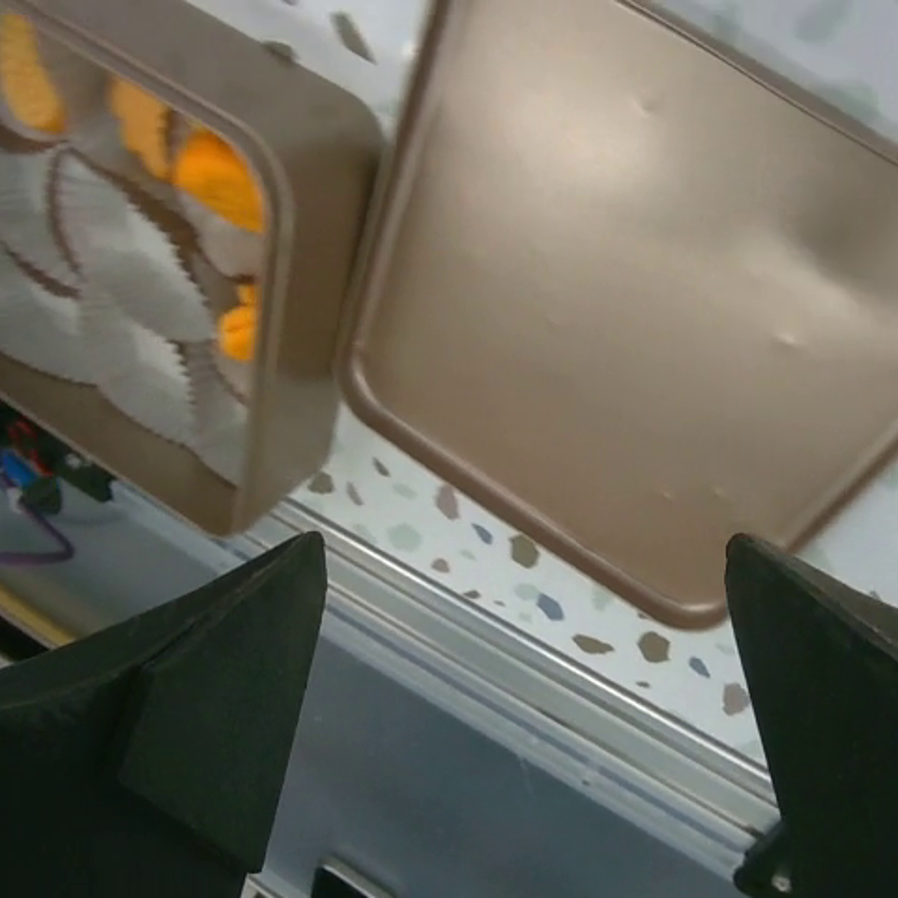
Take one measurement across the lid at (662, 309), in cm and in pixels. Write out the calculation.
Real size ≈ 18.8 cm
Opposite edges: (398, 141), (888, 453)
Apparent size = √((888 − 398)² + (453 − 141)²) = 581 px
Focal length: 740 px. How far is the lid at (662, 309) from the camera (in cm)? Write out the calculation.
Distance = focal length × real size / apparent size = 740 × 18.8 / 581 = 23.9 cm
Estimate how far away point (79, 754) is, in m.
0.07
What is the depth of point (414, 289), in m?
0.28
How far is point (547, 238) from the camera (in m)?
0.24
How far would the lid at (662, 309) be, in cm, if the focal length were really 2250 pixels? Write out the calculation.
Distance = focal length × real size / apparent size = 2250 × 18.8 / 581 = 72.8 cm
